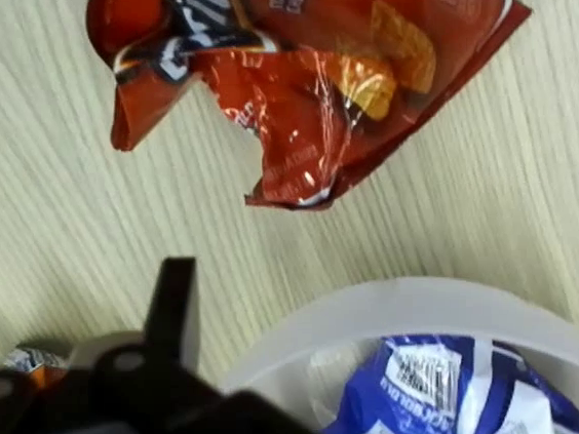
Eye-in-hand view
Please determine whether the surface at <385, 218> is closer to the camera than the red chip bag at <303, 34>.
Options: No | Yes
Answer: No
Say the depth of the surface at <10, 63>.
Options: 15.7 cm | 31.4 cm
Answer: 31.4 cm
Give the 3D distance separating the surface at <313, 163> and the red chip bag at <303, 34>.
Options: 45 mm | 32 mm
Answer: 45 mm
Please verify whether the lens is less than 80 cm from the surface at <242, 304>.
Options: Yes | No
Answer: Yes
